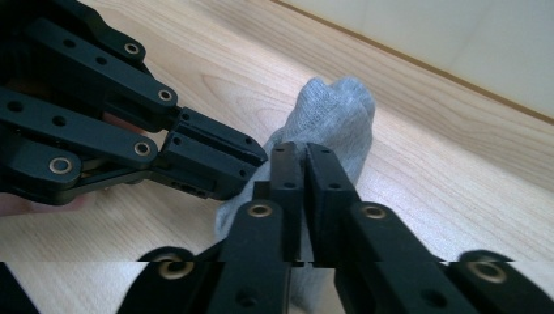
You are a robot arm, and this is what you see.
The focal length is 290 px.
> Please tell me the depth of the cloth as seen from the camera. A rough figure will do.
Approximately 91 mm.
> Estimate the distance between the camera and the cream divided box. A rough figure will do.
I don't see any cream divided box in this image.
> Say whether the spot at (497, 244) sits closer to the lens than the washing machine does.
There isn't a washing machine in this view.
